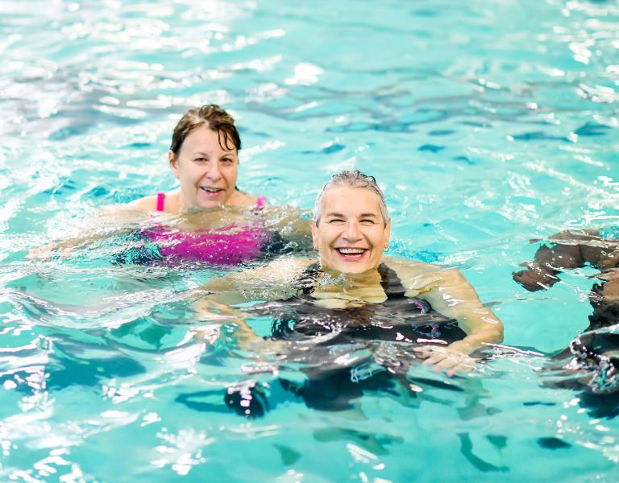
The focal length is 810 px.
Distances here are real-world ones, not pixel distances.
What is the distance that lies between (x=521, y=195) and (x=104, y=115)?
4.41 m

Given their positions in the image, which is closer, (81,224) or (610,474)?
(610,474)

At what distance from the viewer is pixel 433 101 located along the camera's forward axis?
8711 mm

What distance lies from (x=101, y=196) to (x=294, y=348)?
3.52 meters

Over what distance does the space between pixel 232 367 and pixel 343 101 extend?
219 inches

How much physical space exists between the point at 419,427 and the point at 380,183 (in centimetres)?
371

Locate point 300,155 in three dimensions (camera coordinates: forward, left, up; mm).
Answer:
(7531, 86, 797)

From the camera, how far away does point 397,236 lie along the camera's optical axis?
596 cm

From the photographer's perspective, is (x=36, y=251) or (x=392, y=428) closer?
(x=392, y=428)

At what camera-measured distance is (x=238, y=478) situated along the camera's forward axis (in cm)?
311

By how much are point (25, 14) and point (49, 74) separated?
313 centimetres

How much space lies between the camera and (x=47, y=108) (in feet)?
28.1

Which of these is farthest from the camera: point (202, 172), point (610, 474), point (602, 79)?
point (602, 79)

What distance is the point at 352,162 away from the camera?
729 centimetres

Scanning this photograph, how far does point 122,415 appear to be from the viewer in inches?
135

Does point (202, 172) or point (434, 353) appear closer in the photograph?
point (434, 353)

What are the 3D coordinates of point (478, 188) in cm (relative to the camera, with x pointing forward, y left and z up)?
(664, -138, 43)

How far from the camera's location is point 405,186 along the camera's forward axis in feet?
22.2

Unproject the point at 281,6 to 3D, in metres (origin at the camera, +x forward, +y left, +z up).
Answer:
(12.16, 0.42, 3.52)

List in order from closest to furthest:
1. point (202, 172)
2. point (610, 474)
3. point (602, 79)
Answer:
point (610, 474)
point (202, 172)
point (602, 79)

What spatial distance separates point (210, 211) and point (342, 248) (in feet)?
5.78

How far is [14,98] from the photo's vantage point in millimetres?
8805

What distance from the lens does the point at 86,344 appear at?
3951mm
